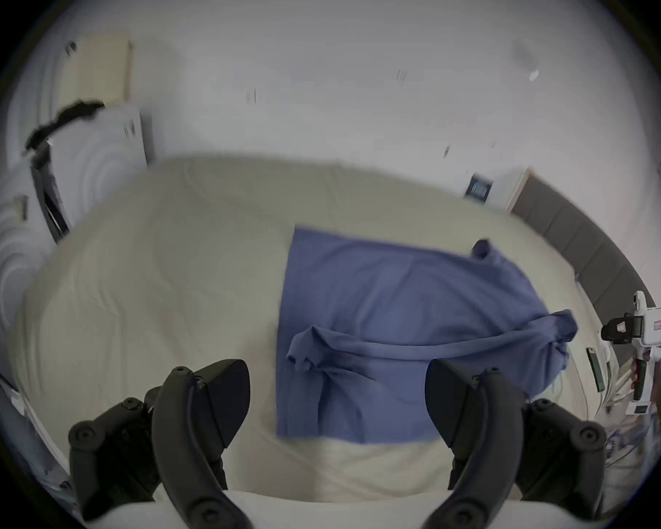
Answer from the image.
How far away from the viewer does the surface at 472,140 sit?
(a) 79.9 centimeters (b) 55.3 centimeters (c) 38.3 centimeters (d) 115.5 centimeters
a
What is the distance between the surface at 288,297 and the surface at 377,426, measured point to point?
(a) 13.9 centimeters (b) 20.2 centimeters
b
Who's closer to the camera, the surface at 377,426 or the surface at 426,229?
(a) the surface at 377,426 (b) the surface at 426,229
a
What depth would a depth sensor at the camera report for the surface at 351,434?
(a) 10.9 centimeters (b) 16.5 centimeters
b
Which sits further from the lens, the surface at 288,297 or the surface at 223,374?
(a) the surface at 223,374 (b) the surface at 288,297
b
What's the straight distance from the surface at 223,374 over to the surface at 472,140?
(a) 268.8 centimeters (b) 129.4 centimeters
b
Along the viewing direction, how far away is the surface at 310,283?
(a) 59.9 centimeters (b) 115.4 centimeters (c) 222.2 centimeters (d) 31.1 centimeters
d
